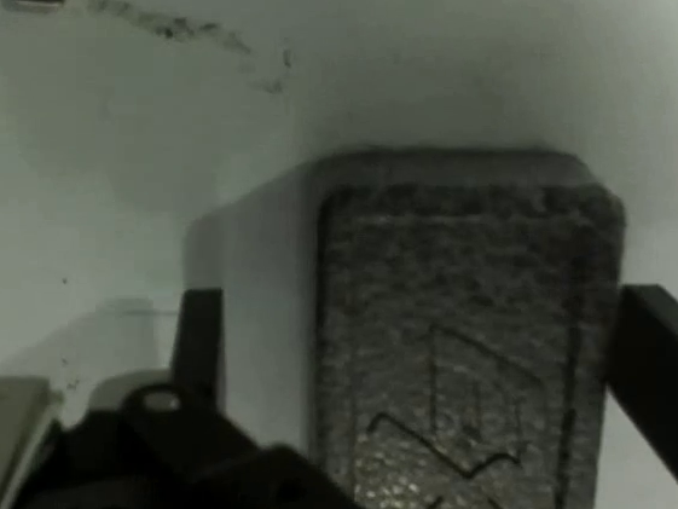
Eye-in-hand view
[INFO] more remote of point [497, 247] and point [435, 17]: Point [435, 17]
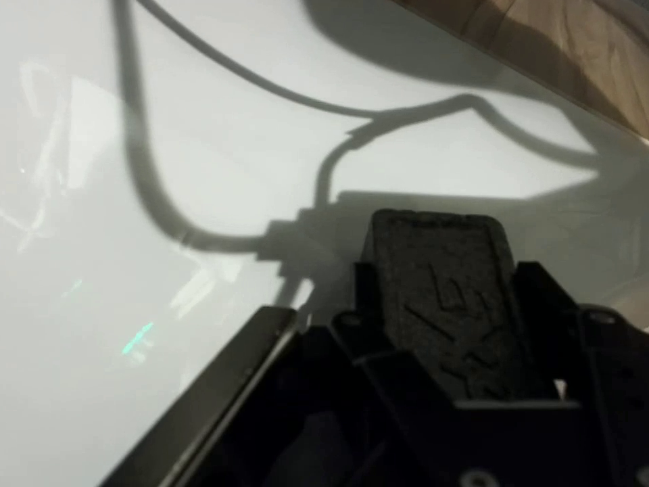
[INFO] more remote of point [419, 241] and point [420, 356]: Point [419, 241]
